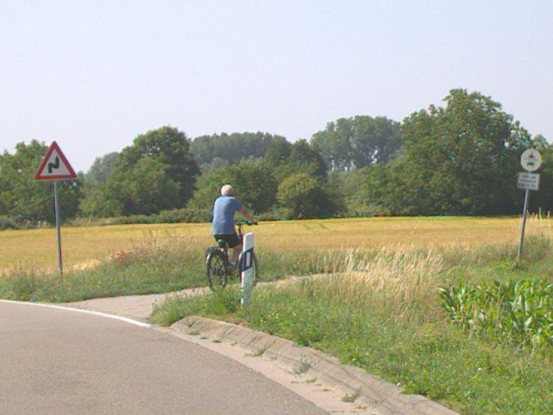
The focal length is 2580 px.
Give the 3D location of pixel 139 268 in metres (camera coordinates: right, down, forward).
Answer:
(-2.43, 1.08, 45.85)

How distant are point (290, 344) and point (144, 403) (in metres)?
6.31

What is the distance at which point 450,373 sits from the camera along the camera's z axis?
19159 millimetres

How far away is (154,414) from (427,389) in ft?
6.36

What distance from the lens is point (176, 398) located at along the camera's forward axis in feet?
65.2

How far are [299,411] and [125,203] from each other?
3113 cm

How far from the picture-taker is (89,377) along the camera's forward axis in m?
22.1

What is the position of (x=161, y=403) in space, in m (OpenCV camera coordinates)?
(-0.85, 1.44, 19.18)

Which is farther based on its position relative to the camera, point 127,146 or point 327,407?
point 127,146

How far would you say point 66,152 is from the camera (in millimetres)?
48998

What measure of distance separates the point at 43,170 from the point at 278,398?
98.8ft

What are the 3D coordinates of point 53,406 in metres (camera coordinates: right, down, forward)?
(-1.65, 1.46, 19.19)

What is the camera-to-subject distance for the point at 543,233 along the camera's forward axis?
166 feet

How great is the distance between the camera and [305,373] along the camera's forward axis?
73.7 feet

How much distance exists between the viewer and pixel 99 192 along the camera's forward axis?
49.8 meters

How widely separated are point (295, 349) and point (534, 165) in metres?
24.4

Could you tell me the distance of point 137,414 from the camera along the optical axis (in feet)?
60.1

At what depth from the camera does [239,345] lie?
26.8m

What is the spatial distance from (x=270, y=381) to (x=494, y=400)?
442 centimetres
